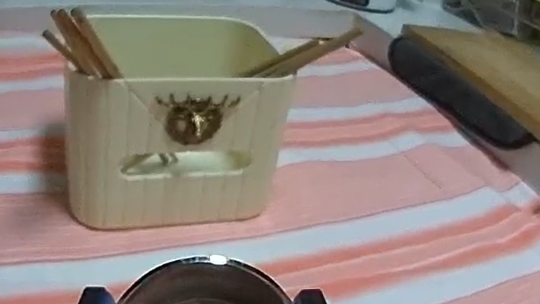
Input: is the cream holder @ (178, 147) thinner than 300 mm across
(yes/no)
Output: yes
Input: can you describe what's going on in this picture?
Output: a cream plastic container with a brownish-gold emblem on its front stands on a pink, orange and white striped cloth, with thin wooden sticks leaning out of it. a shiny rounded metal rim pokes in at the bottom edge, and there's a wooden board over a dark surface at the upper right.
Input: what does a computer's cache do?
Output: it keeps recently or often used data close at hand so it can be fetched faster.
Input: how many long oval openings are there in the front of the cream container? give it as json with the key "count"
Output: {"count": 1}
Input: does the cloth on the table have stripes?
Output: yes, it does
